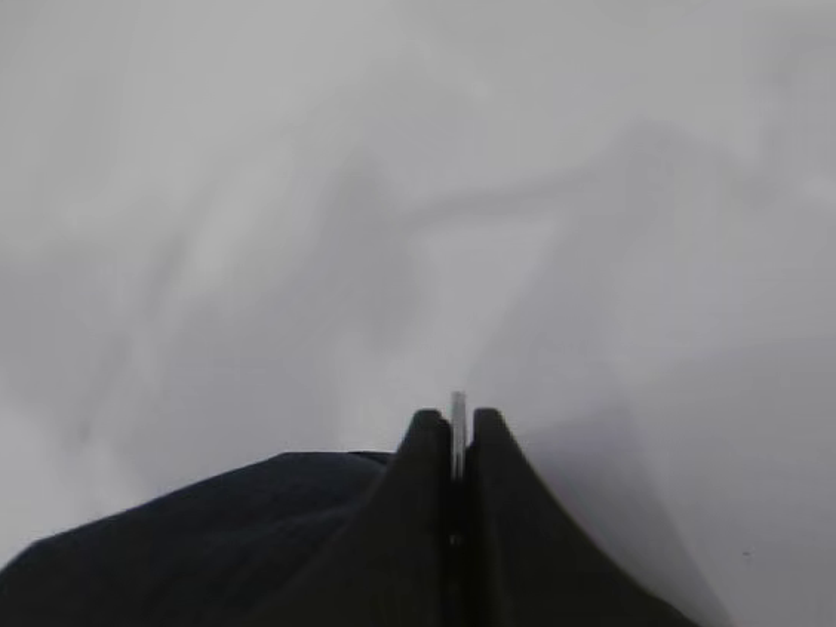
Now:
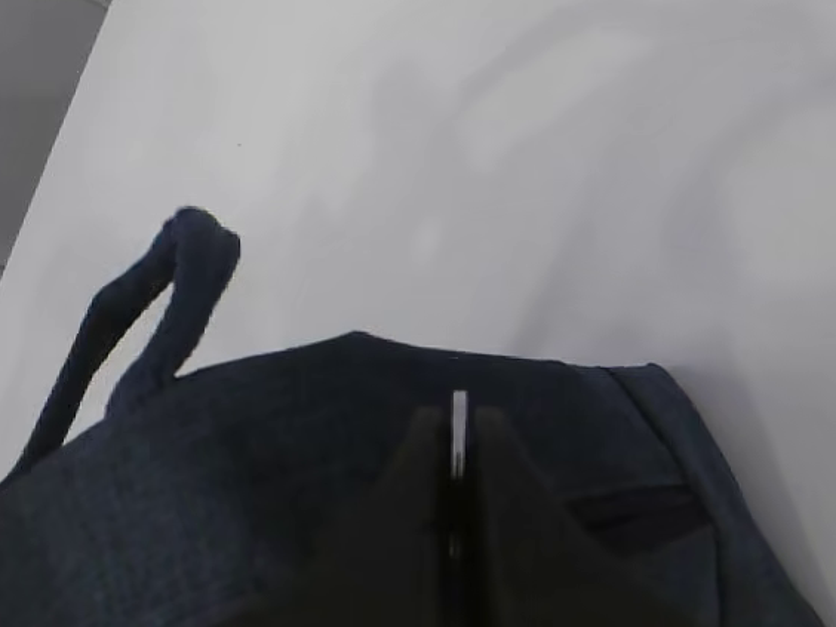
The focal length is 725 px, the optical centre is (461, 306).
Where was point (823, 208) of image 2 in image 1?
[759, 234]
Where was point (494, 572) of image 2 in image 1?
on the gripper
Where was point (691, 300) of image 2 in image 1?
[618, 327]
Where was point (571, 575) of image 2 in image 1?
on the gripper
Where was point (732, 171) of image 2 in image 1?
[665, 190]
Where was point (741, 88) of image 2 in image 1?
[676, 103]
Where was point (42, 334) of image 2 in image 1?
out of view
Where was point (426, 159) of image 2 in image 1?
[332, 160]
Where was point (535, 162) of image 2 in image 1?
[453, 169]
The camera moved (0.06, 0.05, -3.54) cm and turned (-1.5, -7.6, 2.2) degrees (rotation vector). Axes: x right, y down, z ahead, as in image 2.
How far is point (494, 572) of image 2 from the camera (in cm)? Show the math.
In image 1: it moves with the camera, so can't triangulate
Depth ≈ 7.4 cm
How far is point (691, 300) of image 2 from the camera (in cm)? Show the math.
In image 1: (618, 327)
Lens distortion: small
Without the rotation = (618, 327) rotated by (1.5, 7.6, -2.2) degrees = (723, 300)
Parallax in x = 723 - 691 = 32 px
Pixels from centre = 723 - 461 = 262 px
Depth = (focal length * move right - pixels from centre * move ahead) / parallax = (725 * 0.06 - 262 * (-3.54)) / 32 = (43.5 - (-927.48)) / 32 = 970.98 / 32 = 30.3 cm
